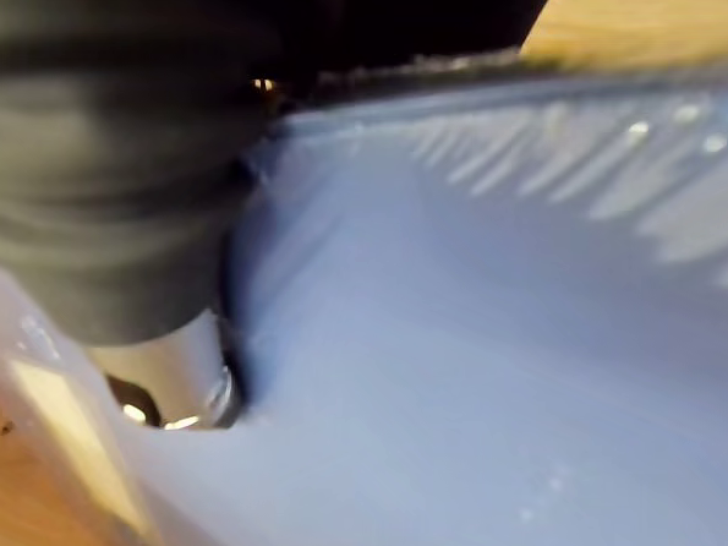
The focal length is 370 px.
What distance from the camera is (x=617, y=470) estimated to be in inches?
2.89

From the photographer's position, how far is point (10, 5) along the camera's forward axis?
4.1 centimetres

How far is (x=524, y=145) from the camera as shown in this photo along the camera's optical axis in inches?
2.49

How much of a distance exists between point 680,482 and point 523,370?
1.36 inches

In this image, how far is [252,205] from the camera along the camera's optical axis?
0.275 ft

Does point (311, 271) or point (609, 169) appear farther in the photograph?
point (311, 271)

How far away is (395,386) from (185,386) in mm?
53

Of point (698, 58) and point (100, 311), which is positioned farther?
point (100, 311)

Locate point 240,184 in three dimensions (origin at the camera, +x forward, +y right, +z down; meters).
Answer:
(0.078, -0.026, -0.019)

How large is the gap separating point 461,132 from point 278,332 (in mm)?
62

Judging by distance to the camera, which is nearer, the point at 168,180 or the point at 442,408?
the point at 168,180

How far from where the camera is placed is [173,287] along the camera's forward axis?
7.4cm

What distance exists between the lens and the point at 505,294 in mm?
70

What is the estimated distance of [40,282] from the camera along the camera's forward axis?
0.068 meters

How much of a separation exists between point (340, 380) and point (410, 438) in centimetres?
2.2

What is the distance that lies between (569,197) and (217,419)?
0.099m

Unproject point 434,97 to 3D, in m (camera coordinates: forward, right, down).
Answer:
(0.064, 0.012, -0.030)

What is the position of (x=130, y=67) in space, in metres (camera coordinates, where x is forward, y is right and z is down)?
(0.051, -0.033, -0.029)

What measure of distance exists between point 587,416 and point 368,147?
6.5 centimetres

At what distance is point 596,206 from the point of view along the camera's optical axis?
0.210 ft

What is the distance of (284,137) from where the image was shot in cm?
7.6
